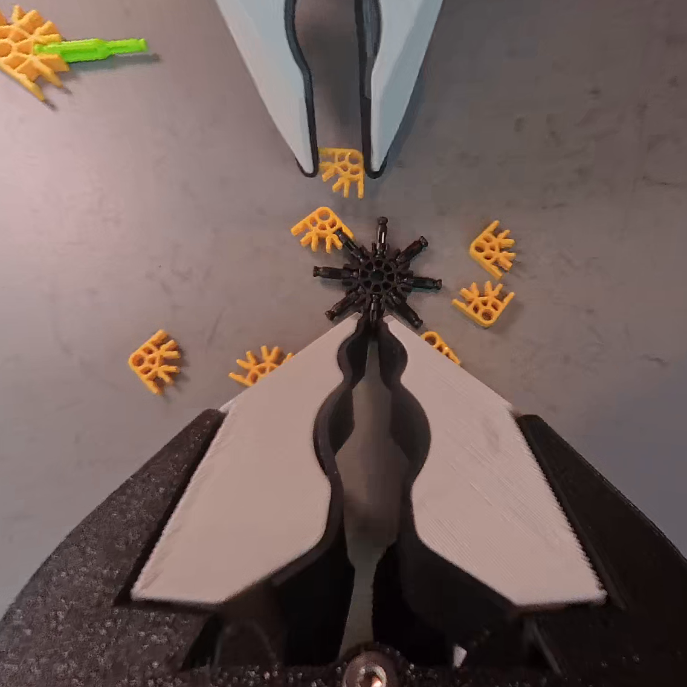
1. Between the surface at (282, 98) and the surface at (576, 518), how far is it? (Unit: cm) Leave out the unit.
13.3
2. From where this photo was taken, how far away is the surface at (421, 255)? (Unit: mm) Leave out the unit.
163
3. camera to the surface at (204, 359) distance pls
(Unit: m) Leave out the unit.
0.156
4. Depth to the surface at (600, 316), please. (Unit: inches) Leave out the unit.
6.0
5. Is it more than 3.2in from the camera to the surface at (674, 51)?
Yes
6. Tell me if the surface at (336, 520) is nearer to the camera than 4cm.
No
